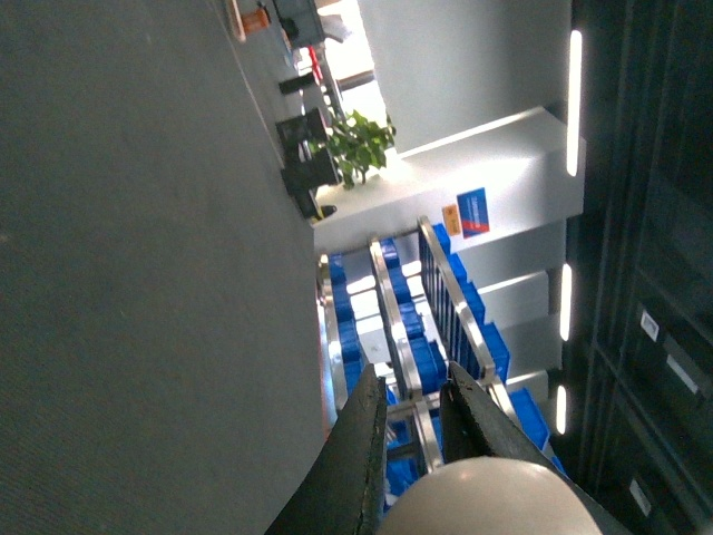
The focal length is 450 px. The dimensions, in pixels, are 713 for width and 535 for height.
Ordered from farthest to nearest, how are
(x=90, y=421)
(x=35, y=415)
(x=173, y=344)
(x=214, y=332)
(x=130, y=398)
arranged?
(x=214, y=332)
(x=173, y=344)
(x=130, y=398)
(x=90, y=421)
(x=35, y=415)

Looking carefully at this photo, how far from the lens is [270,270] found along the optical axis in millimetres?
809

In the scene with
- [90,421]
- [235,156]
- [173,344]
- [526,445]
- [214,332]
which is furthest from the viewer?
[235,156]

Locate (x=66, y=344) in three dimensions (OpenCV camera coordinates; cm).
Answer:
(-19.2, 4.5, 28.0)

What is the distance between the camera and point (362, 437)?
0.244 ft

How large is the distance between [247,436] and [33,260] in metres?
0.315

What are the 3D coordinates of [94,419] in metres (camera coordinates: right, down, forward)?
(-0.178, 0.094, 0.286)

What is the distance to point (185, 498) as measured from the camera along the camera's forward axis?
35.9 cm

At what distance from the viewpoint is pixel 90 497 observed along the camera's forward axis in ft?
0.870

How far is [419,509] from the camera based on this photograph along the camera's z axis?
6.4 centimetres

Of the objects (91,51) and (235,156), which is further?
(235,156)

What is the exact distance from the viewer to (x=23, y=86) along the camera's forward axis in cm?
31.0

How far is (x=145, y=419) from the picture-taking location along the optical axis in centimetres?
33.7

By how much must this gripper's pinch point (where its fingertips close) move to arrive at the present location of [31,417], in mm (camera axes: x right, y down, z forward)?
(-193, 56, 141)

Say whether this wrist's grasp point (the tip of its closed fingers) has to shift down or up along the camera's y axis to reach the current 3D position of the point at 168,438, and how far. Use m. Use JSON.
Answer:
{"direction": "down", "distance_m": 0.111}

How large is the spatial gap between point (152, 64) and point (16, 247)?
0.372 m

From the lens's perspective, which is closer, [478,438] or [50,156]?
[478,438]

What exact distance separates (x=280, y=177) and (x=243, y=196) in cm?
37.1

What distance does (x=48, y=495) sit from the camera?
0.781ft

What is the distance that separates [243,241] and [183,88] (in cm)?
23.5

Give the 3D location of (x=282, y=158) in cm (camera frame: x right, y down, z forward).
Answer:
(-23.2, -31.5, 120.6)

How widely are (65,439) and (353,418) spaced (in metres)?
0.260

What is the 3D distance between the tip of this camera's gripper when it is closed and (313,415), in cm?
76.5

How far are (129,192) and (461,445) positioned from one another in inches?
16.51

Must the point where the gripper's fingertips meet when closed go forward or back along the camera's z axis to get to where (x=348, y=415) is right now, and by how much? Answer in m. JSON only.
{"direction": "back", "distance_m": 0.020}

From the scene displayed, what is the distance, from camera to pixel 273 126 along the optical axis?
1223mm
